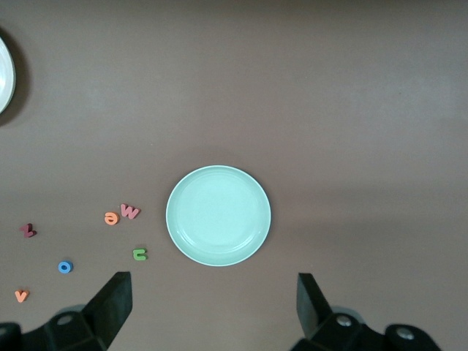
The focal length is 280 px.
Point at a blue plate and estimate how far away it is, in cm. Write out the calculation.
Position in the image: (218, 212)
Opposite edges: (166, 215), (270, 215)
Span in pixels = 270 - 166 = 104 px
Real span ≈ 19.8 cm
Depth = focal length × real span / span in pixels = 280 × 19.8 / 104 = 53.3 cm
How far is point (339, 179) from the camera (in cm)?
55.4
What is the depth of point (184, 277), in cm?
58.4
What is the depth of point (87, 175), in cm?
55.2
